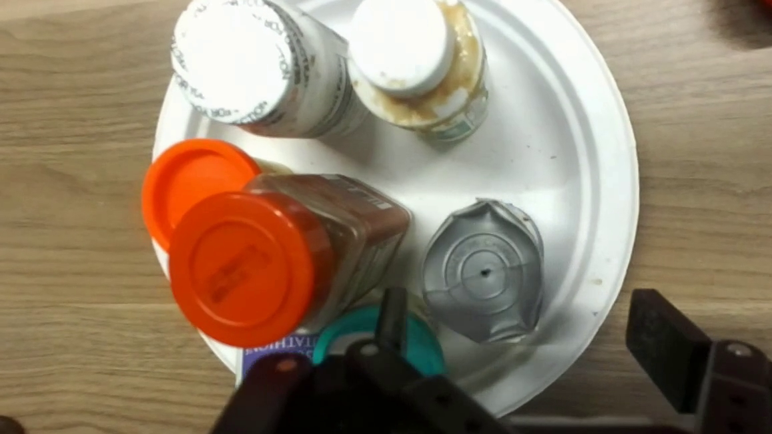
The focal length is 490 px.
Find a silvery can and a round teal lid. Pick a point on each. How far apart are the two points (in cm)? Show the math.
Silvery can: at (482, 272), depth ≈ 15.6 cm
Round teal lid: at (357, 322), depth ≈ 18.2 cm
Gap in the image plane ≈ 4.8 cm
Depth gap = 18.2 - 15.6 = 2.6 cm
Distance = √(gap in the image plane² + depth gap²) = √(4.8² + 2.6²) = 5.5 cm
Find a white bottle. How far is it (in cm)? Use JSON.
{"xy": [416, 64], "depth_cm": 12.6}
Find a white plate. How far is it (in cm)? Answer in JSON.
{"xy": [547, 159], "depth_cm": 21.5}
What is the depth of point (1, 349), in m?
0.287
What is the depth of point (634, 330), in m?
0.160
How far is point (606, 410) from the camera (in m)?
0.228
